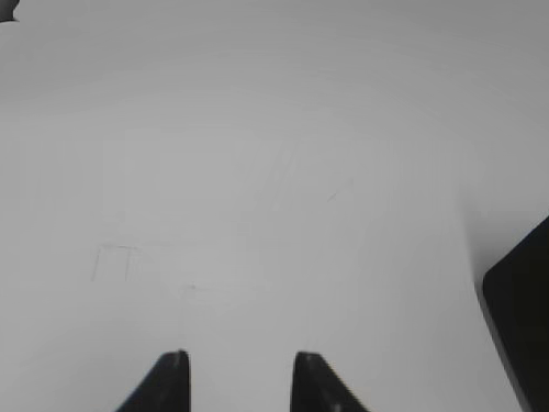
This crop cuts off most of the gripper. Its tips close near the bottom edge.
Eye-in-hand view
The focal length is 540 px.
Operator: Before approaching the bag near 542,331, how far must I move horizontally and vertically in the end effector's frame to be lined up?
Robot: 18.4cm to the right; 8.9cm down
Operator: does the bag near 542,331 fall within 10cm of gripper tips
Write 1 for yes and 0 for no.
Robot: 0
